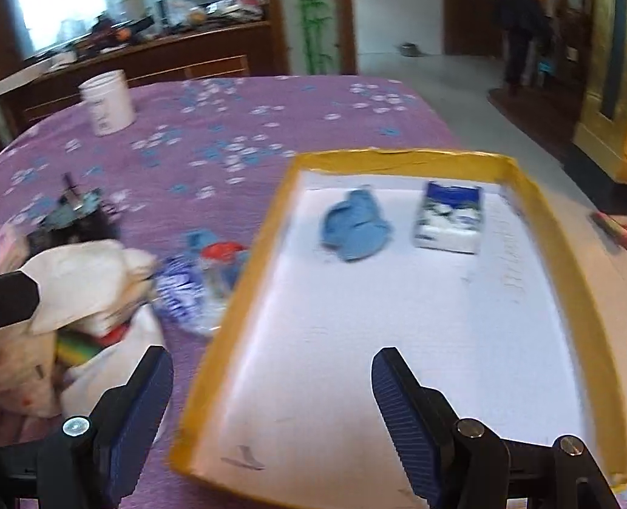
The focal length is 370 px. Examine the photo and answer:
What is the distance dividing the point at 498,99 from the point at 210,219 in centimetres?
315.9

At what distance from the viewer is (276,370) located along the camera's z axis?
0.230 m

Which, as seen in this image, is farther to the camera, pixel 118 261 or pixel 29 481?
pixel 118 261

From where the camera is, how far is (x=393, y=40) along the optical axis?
4.014m

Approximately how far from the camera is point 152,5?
1114 mm

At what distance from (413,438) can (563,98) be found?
10.811ft

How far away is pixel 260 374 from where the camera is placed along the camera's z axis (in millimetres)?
229

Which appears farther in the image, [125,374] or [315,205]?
[315,205]

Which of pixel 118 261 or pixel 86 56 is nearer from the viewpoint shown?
pixel 118 261

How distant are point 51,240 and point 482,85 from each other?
12.625ft

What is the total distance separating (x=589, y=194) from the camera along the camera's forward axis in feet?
5.552

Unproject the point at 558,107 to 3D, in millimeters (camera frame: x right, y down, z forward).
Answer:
(1934, -1113, 2279)

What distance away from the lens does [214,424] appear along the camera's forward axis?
198 mm

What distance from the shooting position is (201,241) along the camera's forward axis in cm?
29.3

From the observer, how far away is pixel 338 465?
18.0 centimetres

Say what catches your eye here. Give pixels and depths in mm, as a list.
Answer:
- blue cloth (358, 230): 290 mm
- yellow-edged tray (579, 313): 204 mm

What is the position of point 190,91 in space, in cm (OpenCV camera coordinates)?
(-24.7, -33.9, 69.2)

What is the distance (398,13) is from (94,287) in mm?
4793
